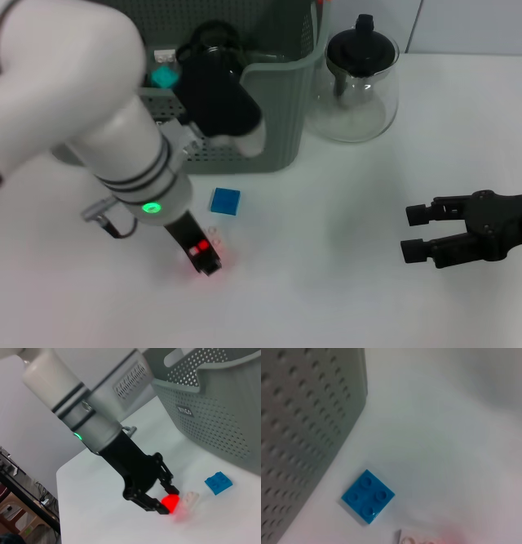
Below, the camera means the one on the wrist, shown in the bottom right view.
Ranking the storage bin seen at x=302, y=429 and the blue block seen at x=368, y=496 by depth, the farther comes out as the blue block.
The width of the blue block seen at x=368, y=496 is 3.0 centimeters.
